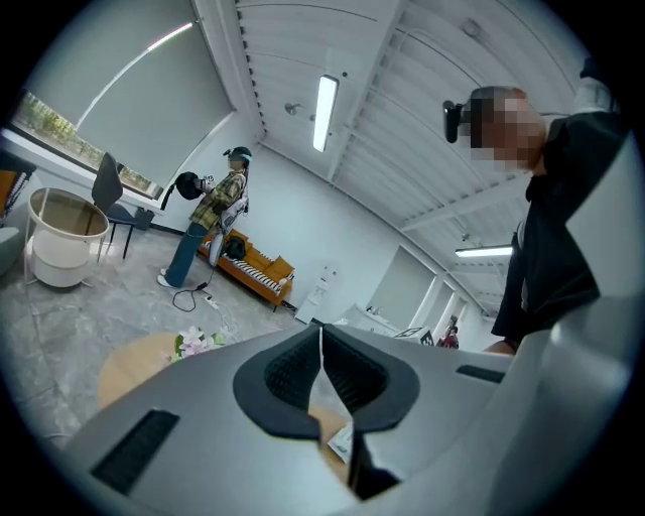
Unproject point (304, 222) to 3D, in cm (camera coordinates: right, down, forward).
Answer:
(-36.2, -69.5, 315.2)

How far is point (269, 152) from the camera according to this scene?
3.100m

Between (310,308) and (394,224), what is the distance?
2585 mm

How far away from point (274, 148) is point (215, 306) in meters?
3.422

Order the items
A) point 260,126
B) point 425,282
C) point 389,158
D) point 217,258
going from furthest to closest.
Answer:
point 425,282 > point 260,126 > point 389,158 > point 217,258

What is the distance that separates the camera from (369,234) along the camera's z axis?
331.9cm

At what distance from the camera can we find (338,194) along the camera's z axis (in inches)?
128.69

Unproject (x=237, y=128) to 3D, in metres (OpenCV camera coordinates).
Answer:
(-1.702, -2.552, 2.288)

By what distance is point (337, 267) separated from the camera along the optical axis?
311.6cm

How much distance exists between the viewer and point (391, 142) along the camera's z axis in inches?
66.44

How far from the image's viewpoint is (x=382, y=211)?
322.8cm

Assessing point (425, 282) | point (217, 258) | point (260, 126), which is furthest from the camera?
point (425, 282)

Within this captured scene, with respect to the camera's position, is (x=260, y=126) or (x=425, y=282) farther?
(x=425, y=282)

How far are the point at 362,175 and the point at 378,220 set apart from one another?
3.684ft

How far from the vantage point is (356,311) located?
3.007m

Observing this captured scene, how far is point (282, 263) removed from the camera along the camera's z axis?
2946 mm

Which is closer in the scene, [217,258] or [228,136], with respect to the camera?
[217,258]

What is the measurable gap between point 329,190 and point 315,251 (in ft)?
4.575

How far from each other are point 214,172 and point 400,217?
13.644 feet

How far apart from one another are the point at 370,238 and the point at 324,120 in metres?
2.457

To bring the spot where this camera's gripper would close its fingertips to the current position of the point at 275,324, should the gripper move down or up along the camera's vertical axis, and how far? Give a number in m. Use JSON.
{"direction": "down", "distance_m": 0.963}

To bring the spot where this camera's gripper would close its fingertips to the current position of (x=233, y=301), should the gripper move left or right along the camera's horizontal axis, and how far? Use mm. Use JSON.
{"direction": "left", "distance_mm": 1230}

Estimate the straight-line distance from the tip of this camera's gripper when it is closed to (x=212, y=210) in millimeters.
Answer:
1661

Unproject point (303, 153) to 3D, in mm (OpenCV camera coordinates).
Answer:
(-397, -2225, 2956)

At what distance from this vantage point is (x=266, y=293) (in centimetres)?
229.9

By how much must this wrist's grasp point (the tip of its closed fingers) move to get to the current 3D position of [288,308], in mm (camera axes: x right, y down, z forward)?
(-688, 1051, 2857)

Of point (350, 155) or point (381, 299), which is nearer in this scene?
point (350, 155)
